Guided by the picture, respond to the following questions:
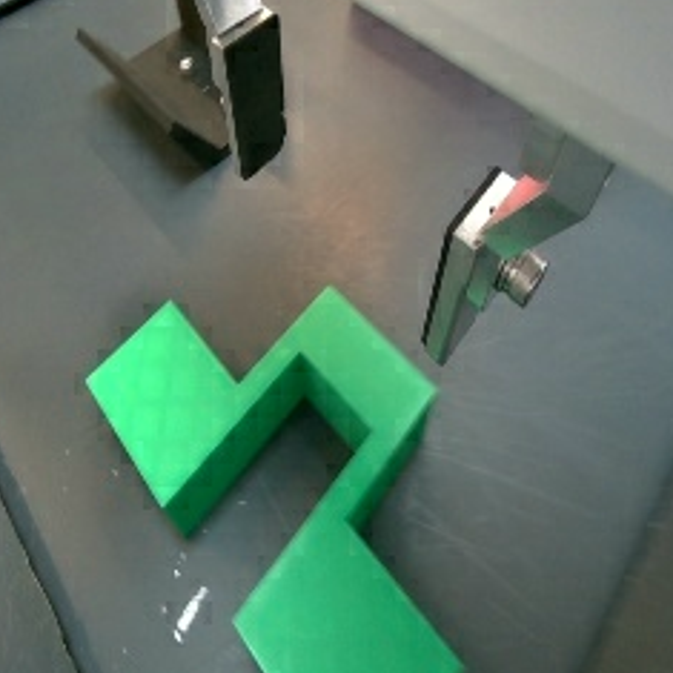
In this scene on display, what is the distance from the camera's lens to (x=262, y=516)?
0.191 m

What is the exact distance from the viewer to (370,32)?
1.167 feet

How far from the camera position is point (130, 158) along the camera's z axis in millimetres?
293

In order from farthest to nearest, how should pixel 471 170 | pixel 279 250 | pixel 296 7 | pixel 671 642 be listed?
pixel 296 7 → pixel 471 170 → pixel 279 250 → pixel 671 642

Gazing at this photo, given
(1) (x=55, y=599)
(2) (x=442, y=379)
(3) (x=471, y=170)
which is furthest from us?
(3) (x=471, y=170)

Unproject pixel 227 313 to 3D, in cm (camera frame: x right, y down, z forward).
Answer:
(-5.8, -0.9, 23.7)

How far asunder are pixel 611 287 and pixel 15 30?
47.7 centimetres

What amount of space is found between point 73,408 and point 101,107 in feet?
0.627

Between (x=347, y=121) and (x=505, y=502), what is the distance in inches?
8.27

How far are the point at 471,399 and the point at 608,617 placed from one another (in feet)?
0.265

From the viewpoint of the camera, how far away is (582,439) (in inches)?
8.08

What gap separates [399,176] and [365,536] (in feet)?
0.558

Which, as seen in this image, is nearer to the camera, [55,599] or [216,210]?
[55,599]

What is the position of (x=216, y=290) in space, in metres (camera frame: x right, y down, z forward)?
(-0.066, -0.019, 0.244)

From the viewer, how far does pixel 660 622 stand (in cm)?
15.9

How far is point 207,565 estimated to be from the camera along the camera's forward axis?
0.182m

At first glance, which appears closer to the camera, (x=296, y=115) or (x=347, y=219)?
(x=347, y=219)

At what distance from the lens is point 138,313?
237 millimetres

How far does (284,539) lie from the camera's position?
187 millimetres

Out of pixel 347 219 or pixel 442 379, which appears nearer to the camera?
pixel 442 379

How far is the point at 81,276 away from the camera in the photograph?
0.249 metres

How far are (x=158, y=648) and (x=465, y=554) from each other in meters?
0.124

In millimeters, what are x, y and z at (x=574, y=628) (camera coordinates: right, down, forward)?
(90, 83, 172)
